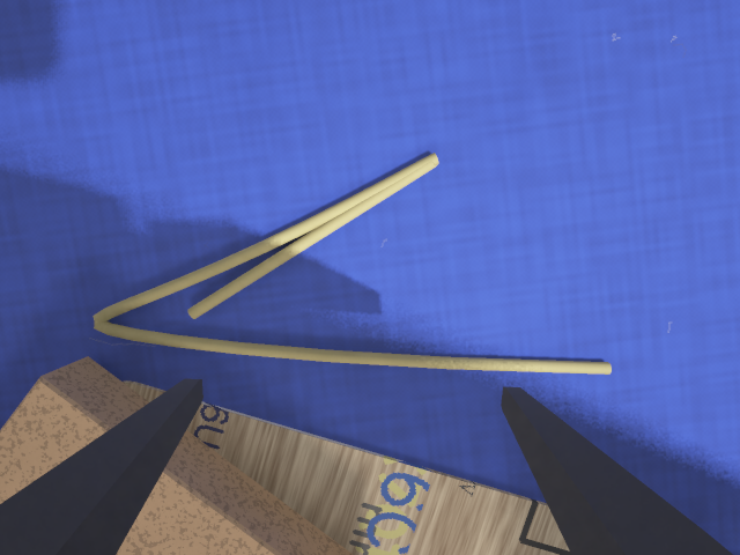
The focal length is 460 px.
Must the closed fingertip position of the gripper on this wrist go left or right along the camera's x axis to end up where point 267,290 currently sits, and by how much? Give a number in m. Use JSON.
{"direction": "left", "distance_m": 0.029}

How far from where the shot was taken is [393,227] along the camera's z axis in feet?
0.475

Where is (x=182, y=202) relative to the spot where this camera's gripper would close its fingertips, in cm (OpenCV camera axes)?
(-5.5, -4.9, 4.1)

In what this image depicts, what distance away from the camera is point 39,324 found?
14.7 cm

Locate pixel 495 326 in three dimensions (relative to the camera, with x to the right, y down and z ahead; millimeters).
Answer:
(40, 16, 148)

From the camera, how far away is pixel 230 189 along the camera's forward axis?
0.144m

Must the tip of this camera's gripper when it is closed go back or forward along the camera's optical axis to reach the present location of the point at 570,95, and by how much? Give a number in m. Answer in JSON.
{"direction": "forward", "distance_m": 0.038}

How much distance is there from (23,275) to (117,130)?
5.5cm

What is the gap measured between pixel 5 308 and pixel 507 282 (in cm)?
16.1

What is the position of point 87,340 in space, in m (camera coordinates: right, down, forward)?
(-0.091, 0.020, 0.148)

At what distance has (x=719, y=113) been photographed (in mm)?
142

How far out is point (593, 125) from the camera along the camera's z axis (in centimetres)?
14.2

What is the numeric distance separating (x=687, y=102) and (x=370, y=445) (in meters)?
0.147

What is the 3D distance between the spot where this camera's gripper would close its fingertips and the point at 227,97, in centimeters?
9.9

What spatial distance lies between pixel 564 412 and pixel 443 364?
4.4 centimetres

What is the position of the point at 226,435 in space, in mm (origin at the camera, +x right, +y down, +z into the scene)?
(-47, 51, 149)

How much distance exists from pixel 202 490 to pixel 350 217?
0.090 metres

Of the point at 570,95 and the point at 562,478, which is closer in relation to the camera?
the point at 562,478

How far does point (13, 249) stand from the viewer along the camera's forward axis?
0.477ft

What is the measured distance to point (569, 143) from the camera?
14.3 cm

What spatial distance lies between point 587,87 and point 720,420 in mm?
116

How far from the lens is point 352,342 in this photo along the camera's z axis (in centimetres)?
14.8

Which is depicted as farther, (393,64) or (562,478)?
(393,64)

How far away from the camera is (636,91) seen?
0.464ft
